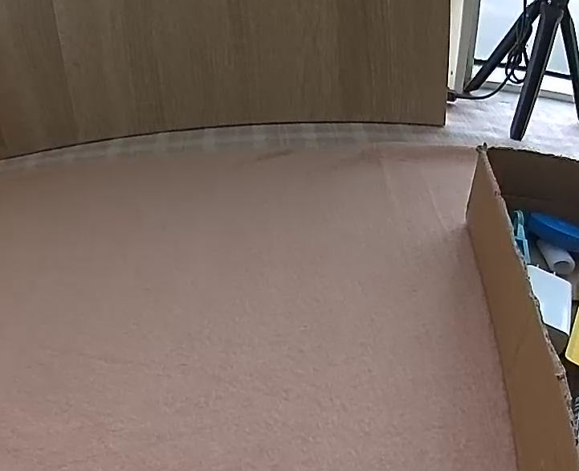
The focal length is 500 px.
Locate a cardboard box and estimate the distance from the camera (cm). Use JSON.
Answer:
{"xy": [548, 448], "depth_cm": 17.9}

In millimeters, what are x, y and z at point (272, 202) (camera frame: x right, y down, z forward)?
(-13, -25, 384)

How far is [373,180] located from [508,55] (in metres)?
0.25

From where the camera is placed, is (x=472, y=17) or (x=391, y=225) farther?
(x=472, y=17)

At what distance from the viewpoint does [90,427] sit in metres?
0.23

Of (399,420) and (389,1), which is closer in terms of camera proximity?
(399,420)

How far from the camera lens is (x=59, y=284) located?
32.3cm

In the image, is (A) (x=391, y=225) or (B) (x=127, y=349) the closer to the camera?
(B) (x=127, y=349)

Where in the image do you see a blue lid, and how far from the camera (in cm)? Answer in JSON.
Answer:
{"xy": [557, 232], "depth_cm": 30.9}

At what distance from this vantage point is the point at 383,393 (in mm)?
249

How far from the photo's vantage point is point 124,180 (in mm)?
425

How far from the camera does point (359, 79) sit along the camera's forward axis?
1.561 ft

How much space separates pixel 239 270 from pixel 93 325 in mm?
101

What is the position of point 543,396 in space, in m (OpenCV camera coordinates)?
(0.115, 0.064, 0.192)

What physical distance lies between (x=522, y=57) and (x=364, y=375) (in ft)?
1.37

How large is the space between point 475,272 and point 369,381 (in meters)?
0.12

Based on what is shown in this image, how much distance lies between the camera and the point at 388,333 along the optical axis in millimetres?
281

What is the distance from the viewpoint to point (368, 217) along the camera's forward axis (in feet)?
1.21

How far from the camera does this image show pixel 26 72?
17.84 inches
